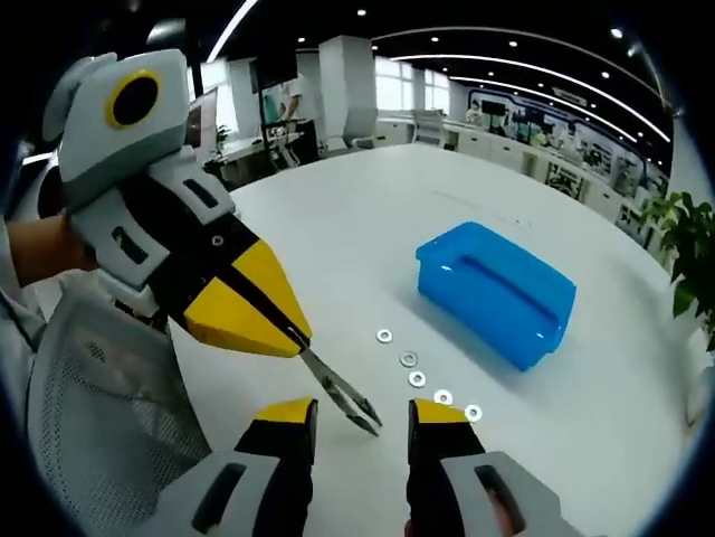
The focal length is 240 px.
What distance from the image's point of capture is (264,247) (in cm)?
9.8

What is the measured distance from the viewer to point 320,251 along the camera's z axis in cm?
33.2

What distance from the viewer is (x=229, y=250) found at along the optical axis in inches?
3.52

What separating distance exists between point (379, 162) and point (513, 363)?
700mm

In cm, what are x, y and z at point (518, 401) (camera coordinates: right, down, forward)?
(14.3, 10.5, 15.9)

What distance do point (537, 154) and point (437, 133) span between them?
3.802 feet

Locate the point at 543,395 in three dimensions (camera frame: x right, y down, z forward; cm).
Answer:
(17.5, 10.6, 15.6)

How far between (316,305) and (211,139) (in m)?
0.670

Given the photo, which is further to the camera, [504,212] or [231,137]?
[231,137]

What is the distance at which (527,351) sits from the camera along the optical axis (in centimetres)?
16.6

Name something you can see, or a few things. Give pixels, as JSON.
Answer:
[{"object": "tweezers", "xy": [336, 386]}]

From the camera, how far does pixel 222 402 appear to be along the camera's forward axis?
0.556 feet

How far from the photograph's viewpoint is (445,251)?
0.267 m

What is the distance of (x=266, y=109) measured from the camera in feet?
4.248

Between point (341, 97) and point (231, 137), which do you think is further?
point (231, 137)

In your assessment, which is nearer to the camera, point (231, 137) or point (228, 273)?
point (228, 273)

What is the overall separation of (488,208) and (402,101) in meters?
5.250

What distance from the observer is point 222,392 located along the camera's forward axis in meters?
0.177
